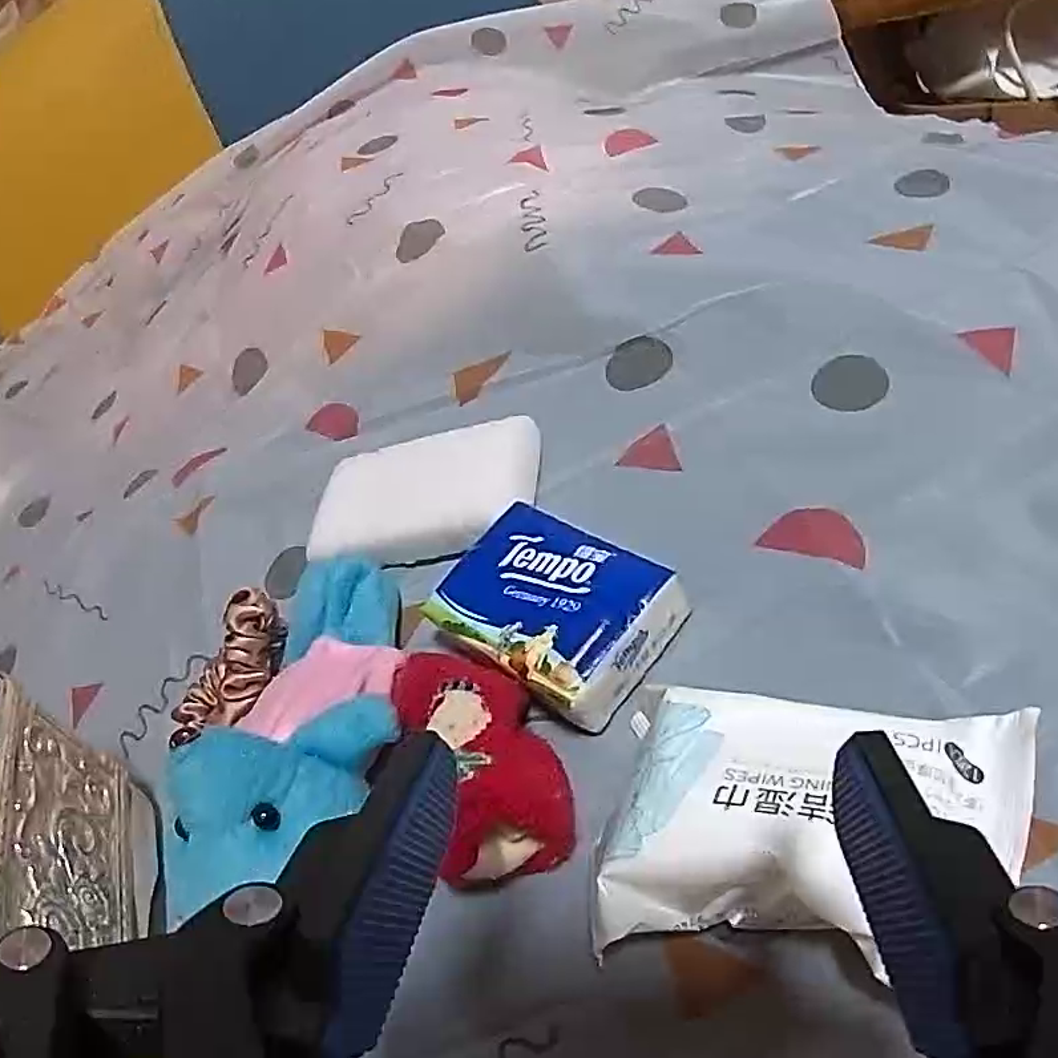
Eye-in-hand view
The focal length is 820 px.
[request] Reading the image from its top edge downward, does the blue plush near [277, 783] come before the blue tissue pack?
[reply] no
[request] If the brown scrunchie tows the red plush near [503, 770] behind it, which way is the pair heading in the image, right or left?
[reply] left
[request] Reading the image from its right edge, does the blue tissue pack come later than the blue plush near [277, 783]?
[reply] no
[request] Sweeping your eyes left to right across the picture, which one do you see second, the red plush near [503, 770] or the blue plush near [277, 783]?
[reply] the red plush
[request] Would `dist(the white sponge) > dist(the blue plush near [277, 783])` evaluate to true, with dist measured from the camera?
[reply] yes
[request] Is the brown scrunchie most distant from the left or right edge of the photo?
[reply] right
